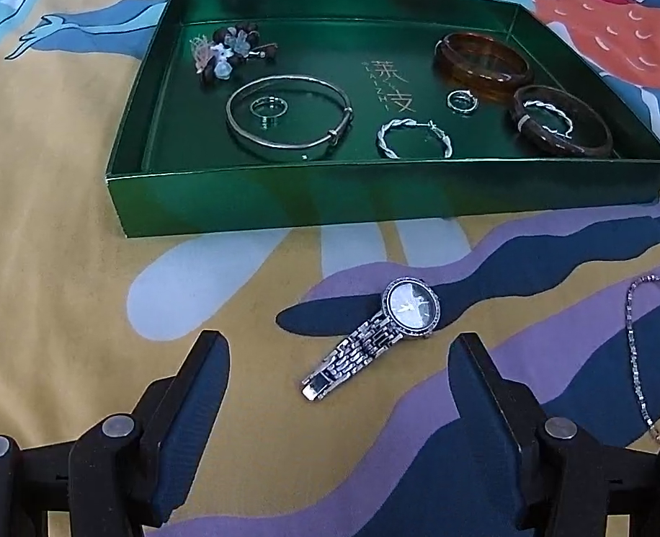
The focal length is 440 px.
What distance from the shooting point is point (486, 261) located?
18.5 centimetres

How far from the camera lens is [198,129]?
0.220 metres

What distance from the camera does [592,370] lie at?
156mm

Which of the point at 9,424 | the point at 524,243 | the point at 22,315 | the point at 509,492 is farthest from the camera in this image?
the point at 524,243

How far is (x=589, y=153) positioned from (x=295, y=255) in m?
0.185

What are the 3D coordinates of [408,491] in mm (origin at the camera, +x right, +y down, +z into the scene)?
(24, 71, 126)

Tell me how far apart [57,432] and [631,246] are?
0.271m

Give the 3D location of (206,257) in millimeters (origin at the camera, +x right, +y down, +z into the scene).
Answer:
(-49, -4, 172)

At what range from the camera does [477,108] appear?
0.836 feet

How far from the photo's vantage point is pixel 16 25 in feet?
1.002

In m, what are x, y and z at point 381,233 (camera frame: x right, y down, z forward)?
(0.022, -0.015, 0.190)

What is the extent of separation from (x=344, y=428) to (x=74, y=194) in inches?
6.29

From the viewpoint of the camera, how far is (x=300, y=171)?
16.4cm

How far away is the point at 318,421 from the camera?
0.139 m

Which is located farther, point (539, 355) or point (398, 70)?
point (398, 70)

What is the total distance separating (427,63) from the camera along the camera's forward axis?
287mm

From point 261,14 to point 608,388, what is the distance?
1.102 ft

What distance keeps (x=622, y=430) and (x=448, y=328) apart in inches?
3.39

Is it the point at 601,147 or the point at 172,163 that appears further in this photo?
the point at 601,147

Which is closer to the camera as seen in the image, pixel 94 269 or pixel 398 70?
pixel 94 269

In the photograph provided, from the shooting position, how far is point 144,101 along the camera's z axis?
201 millimetres

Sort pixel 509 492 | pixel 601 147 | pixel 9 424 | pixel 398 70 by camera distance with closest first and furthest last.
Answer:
pixel 509 492 → pixel 9 424 → pixel 601 147 → pixel 398 70

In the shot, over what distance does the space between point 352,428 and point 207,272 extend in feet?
0.264
